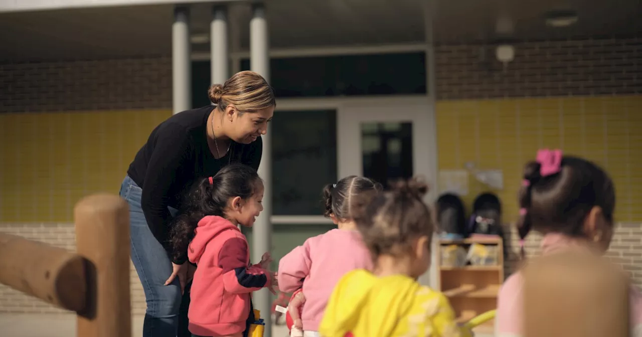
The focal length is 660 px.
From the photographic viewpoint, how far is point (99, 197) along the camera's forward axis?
161cm

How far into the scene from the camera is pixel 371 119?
751cm

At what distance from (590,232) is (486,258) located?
199 inches

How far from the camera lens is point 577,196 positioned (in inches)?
73.7

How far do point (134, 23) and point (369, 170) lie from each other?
3.04 meters

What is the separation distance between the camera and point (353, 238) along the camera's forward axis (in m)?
2.72

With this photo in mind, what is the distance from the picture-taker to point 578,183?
187cm

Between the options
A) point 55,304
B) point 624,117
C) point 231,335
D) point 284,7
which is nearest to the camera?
point 55,304

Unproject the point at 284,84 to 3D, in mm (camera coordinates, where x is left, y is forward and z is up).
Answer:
(424, 7641, 979)

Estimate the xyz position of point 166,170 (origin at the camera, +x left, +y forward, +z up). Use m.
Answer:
(0.63, 2.66, -0.01)

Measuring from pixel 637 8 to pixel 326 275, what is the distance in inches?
179

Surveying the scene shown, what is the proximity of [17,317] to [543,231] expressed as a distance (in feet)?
24.6

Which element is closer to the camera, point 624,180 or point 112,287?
point 112,287

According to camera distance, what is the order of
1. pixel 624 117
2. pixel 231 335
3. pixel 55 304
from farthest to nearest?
pixel 624 117 > pixel 231 335 > pixel 55 304

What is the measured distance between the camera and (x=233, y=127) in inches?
110

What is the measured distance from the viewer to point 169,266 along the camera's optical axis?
2.83 m

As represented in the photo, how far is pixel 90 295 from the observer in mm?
1578

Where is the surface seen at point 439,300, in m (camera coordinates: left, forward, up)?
(-0.33, 1.83, -0.37)

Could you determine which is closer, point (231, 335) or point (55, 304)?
point (55, 304)

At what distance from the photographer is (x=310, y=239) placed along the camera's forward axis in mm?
2869

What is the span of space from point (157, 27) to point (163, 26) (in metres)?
0.07

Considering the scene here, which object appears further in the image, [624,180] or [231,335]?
[624,180]

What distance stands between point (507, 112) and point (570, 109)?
66 centimetres
